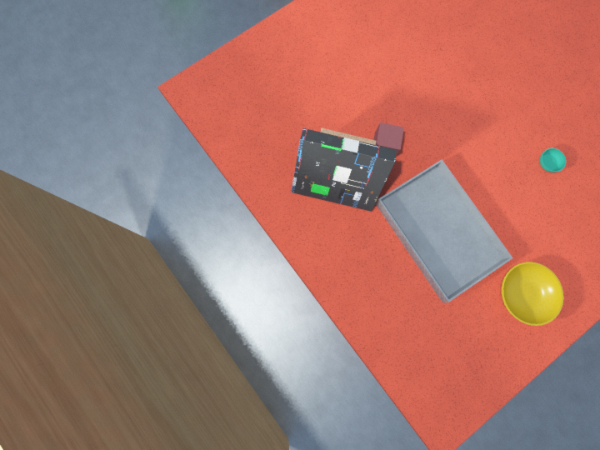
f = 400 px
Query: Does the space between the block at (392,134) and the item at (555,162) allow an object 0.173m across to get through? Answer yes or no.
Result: yes
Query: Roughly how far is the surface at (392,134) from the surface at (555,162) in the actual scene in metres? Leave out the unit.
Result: 0.351
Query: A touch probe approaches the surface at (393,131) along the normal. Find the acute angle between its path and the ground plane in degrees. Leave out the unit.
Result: 90
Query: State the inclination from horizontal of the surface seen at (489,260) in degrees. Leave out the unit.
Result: 1
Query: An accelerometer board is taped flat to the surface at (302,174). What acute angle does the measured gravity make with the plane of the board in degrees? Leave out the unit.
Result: 22
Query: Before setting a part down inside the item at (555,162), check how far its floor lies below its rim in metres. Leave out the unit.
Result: 0.015
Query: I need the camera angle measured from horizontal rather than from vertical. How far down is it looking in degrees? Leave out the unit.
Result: 79
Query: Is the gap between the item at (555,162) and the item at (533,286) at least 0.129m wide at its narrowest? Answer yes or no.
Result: yes
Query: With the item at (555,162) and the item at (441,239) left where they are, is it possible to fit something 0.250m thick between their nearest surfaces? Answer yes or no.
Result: no
